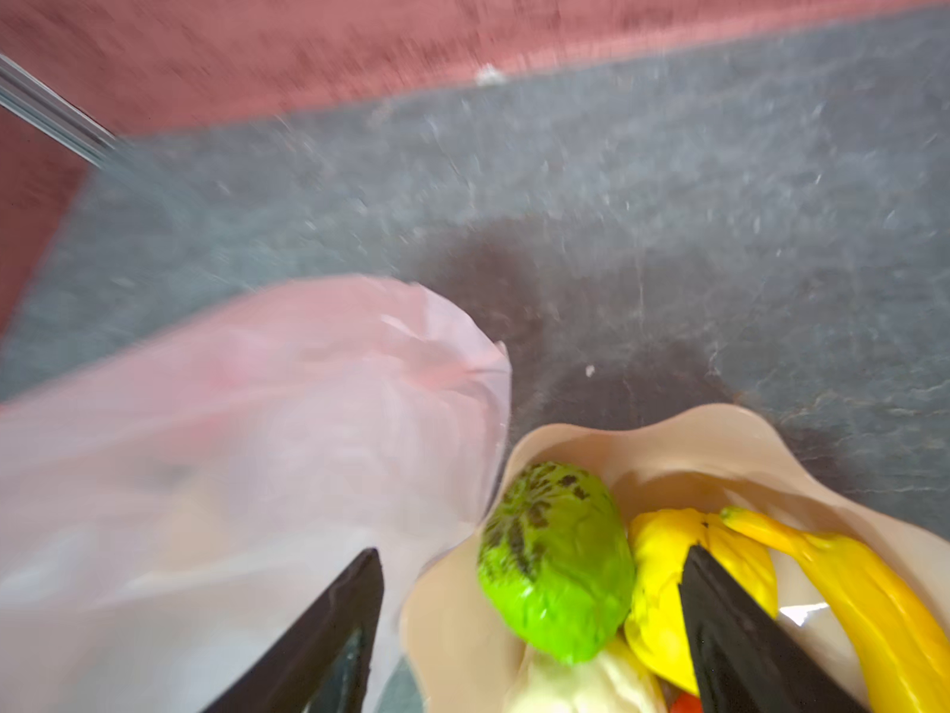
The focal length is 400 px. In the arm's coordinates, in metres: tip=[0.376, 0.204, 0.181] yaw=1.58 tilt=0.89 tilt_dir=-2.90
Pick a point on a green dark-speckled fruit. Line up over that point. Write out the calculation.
Green dark-speckled fruit: pixel (554, 558)
Where the gripper would land: (564, 557)
Error right in the picture ≈ -0.004 m
Error up in the picture ≈ -0.001 m
Picture right, in the arm's axes = (cos(yaw), sin(yaw)) = (cos(1.58), sin(1.58)) = (-0.009, 1.000)
Picture up, in the arm's axes = (-sin(yaw), cos(yaw)) = (-1.000, -0.009)
Move = error right * picture right + error up * picture up = -0.004 * (-0.009, 1.000) + (-0.001) * (-1.000, -0.009) = (0.001, -0.004) m
New position = tip + move = (0.376, 0.204) + (0.001, -0.004) = (0.377, 0.200) m
Length of the move = sqrt(0.001^2 + (-0.004)^2) = 0.004 m
Lined up before moving (within 0.02 m)? 0.004 < 0.02, so yes
